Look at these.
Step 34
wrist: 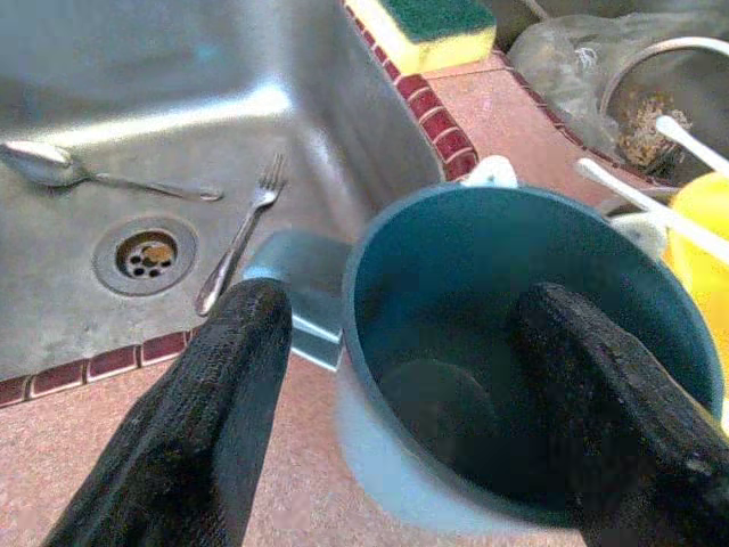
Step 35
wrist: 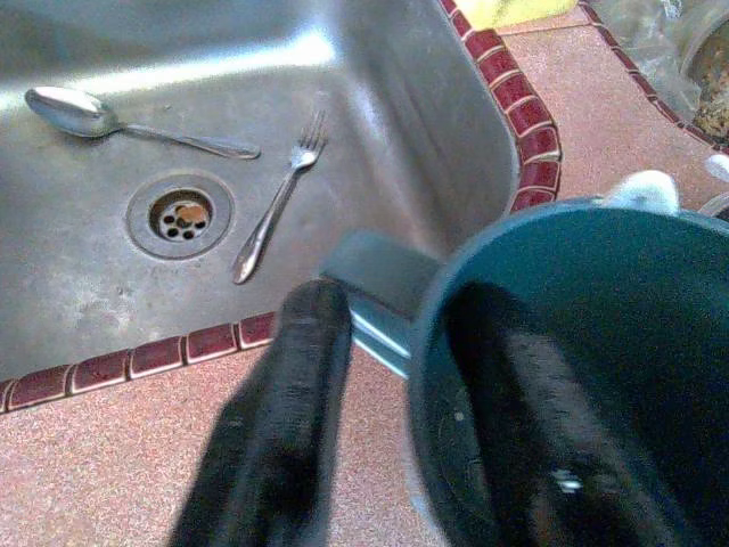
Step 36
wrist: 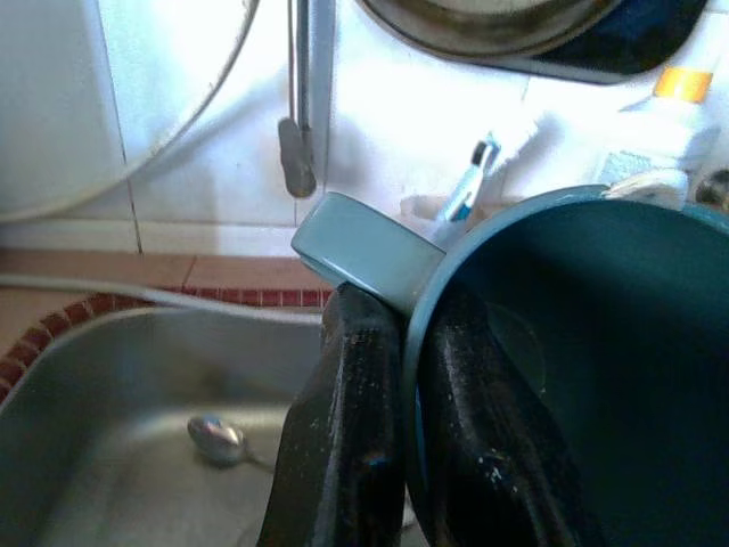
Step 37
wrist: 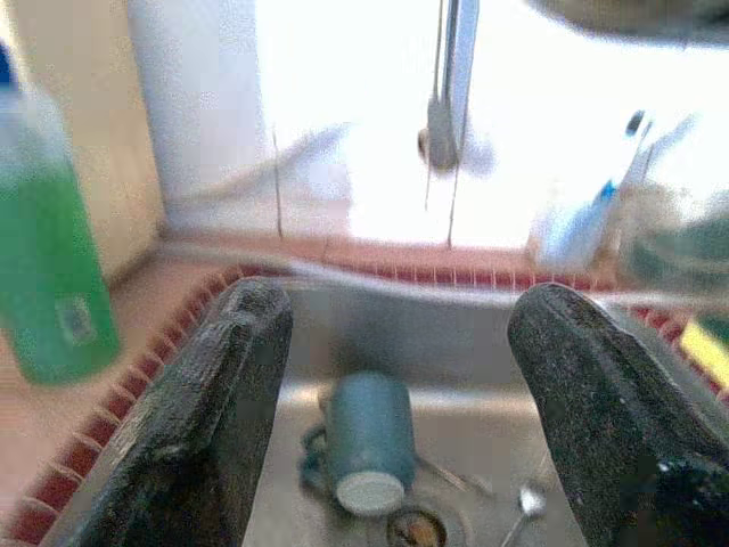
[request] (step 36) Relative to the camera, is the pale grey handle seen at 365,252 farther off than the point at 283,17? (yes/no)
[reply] No.
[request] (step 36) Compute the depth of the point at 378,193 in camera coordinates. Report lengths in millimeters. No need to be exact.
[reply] About 468 mm.
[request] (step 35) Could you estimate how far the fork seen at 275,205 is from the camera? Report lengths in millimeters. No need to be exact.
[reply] About 375 mm.
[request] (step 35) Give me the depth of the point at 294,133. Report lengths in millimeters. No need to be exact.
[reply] About 402 mm.
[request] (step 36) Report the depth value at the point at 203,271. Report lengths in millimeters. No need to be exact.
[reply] About 453 mm.
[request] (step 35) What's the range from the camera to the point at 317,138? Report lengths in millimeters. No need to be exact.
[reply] About 401 mm.
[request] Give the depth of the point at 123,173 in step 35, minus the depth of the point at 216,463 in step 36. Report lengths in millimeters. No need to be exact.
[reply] -67 mm.
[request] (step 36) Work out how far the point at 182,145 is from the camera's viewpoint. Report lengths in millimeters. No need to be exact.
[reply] About 419 mm.
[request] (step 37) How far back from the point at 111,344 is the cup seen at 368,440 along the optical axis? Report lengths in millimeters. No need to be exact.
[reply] About 69 mm.
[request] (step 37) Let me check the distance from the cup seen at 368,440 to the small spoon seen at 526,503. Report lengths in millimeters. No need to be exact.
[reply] About 157 mm.
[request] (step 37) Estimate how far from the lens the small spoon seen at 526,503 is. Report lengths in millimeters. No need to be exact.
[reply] About 399 mm.
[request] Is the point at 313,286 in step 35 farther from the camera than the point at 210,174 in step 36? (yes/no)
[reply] No.
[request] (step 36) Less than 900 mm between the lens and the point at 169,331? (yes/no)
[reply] Yes.
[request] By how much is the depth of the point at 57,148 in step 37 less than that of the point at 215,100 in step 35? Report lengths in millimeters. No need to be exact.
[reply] 158 mm.
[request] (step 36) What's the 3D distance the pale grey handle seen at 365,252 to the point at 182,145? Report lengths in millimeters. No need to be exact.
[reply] About 377 mm.
